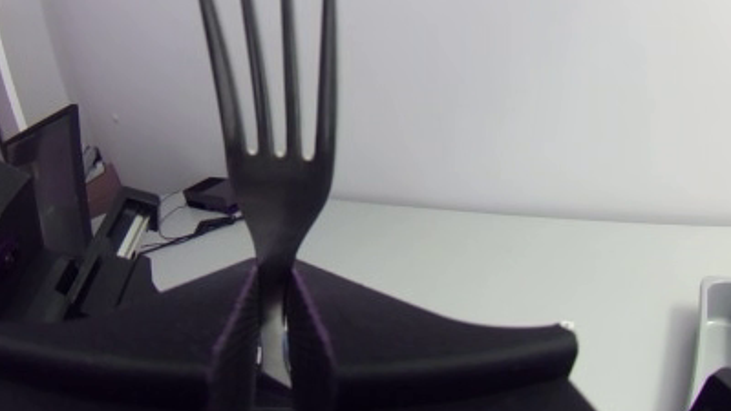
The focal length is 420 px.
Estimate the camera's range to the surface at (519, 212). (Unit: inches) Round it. I'd say 30 in.
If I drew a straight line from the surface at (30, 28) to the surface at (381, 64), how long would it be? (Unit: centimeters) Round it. Estimated: 258 cm.
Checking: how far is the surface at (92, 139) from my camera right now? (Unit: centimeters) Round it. Close to 210 cm.
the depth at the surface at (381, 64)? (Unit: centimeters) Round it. Somewhere near 79 cm.
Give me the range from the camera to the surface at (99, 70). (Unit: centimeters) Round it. Somewhere near 162 cm.
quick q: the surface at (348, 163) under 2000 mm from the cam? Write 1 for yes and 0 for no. 1
